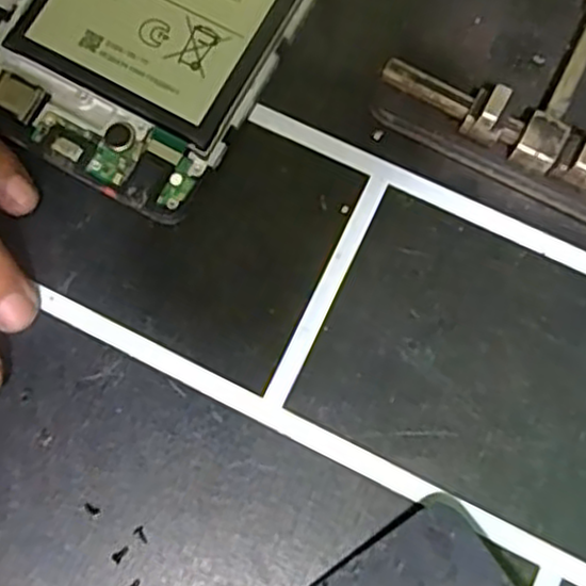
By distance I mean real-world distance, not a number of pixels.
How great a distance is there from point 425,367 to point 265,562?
0.06 meters

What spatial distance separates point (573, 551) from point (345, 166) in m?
0.11

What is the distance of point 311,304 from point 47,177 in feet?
0.26

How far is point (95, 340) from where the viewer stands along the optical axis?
0.659 ft

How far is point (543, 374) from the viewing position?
0.659 ft

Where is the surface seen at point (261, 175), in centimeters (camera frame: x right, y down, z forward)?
(-0.9, -3.2, 20.8)

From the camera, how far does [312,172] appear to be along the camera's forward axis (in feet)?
0.69

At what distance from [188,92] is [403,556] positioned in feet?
0.42

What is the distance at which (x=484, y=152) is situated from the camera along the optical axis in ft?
0.66

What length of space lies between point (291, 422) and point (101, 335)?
2.11 inches

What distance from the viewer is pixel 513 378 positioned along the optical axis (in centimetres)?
20.1

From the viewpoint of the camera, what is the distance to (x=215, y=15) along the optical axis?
0.681 ft

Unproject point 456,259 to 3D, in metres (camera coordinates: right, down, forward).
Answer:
(0.042, -0.009, 0.206)

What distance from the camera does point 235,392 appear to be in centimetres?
19.9

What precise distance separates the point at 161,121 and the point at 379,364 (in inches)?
3.37

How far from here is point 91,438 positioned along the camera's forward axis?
19.7 centimetres

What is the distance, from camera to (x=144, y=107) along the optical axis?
20.4 cm

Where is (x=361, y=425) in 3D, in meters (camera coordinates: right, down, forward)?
(0.017, 0.032, 0.198)
